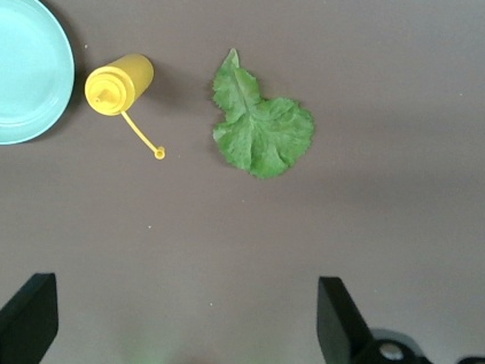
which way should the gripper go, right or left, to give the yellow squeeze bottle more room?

right

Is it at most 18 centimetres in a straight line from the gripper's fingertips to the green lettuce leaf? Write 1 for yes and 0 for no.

0

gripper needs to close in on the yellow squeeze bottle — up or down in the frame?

up

